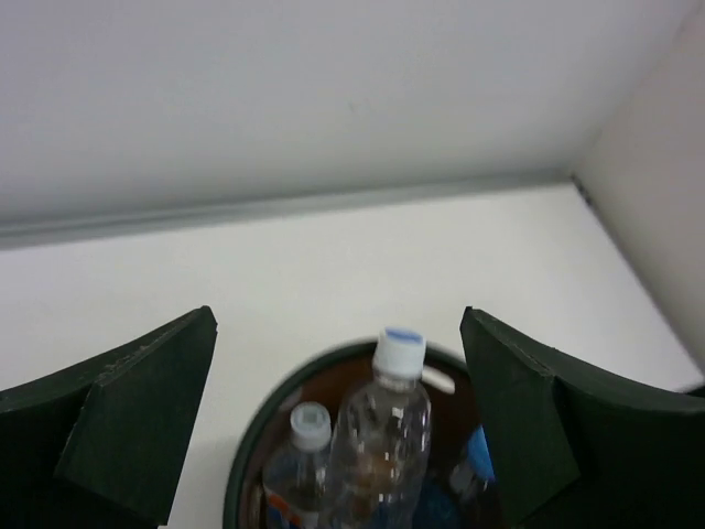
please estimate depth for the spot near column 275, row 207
65.5 centimeters.
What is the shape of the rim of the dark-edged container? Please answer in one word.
Round
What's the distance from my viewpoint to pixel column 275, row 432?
30.1 centimeters.
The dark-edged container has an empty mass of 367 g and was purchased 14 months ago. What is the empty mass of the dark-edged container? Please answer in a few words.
367 g
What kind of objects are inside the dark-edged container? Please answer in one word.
Bottles
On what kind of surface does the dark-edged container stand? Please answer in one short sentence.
It stands on a plain white surface.
